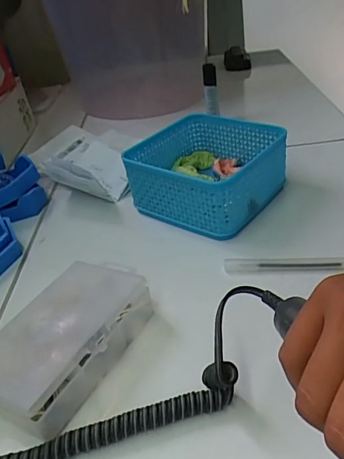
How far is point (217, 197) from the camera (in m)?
0.41
